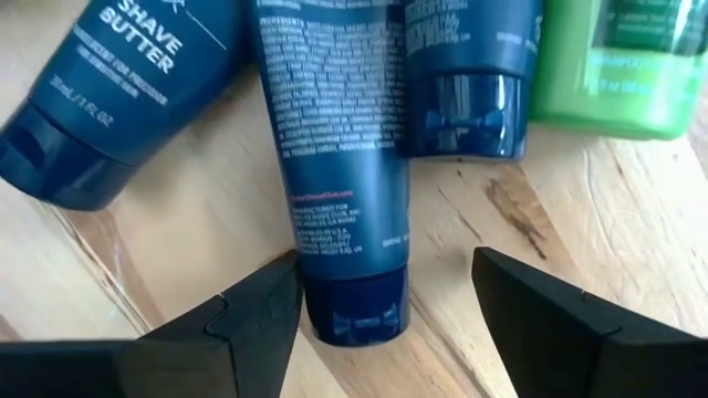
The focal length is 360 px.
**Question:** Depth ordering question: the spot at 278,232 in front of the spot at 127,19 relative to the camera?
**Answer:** No

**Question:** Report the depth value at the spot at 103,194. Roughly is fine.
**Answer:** 0.09m

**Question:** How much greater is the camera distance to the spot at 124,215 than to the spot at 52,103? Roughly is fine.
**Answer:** 0.03m

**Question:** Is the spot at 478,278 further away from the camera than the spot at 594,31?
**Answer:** Yes

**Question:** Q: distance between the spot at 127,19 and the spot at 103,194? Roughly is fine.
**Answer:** 0.04m

